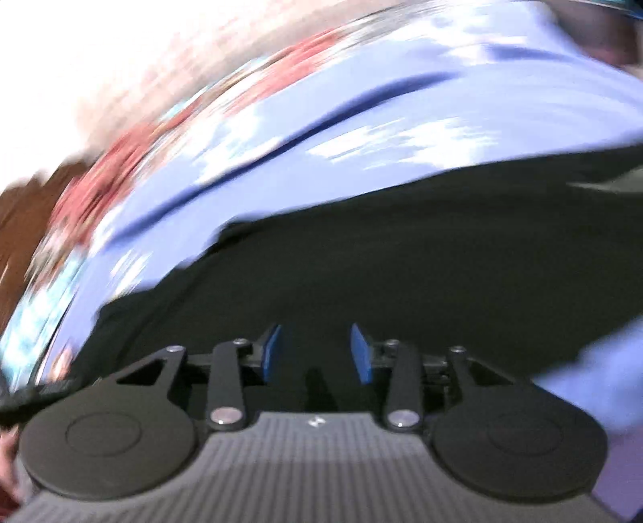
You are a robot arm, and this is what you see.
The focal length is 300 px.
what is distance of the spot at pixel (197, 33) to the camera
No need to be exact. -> Roughly 94 cm
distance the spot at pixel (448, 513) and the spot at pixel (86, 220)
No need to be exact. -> Roughly 121 cm
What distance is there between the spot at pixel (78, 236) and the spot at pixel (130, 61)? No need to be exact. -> Roughly 91 cm
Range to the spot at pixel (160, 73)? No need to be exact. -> Roughly 106 cm
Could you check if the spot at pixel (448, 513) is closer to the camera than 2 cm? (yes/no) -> No
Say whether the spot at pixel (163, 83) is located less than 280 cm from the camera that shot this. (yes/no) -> Yes
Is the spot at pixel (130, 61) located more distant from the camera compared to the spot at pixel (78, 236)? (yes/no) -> Yes
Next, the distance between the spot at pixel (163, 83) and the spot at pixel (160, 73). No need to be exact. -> Roughly 6 cm
